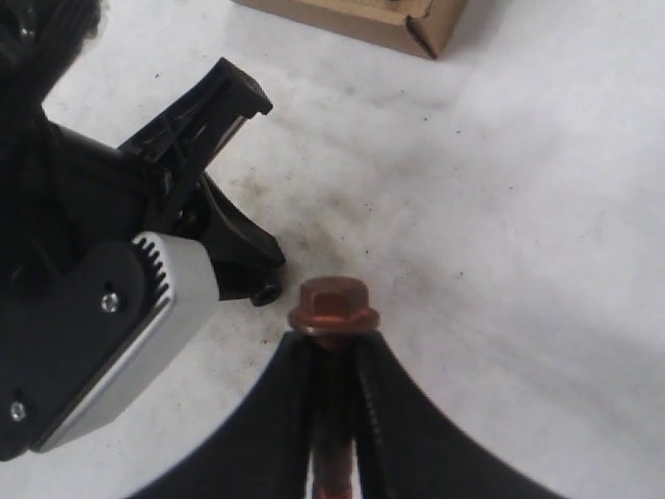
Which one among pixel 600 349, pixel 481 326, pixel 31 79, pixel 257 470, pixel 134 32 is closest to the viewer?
pixel 257 470

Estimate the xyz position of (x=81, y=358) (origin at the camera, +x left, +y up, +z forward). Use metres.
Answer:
(0.068, -0.035, 0.138)

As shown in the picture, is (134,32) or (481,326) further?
(134,32)

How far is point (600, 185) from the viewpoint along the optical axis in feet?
0.700

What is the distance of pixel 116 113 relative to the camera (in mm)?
362

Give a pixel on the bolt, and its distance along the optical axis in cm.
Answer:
(333, 308), 10.4 cm

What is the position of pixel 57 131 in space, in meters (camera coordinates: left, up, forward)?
(0.093, 0.032, 0.172)

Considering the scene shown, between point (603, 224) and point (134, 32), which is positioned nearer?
point (603, 224)

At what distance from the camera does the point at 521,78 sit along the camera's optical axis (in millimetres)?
236

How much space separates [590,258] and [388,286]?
3.52 inches

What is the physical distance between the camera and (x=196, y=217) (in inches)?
8.27

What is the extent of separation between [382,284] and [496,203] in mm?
66

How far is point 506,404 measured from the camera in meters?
0.216

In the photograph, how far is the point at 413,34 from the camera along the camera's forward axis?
235 mm

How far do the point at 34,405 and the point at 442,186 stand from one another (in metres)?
0.183

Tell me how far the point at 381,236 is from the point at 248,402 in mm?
177

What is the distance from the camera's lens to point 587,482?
0.198 meters

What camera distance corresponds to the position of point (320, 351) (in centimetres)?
10.4
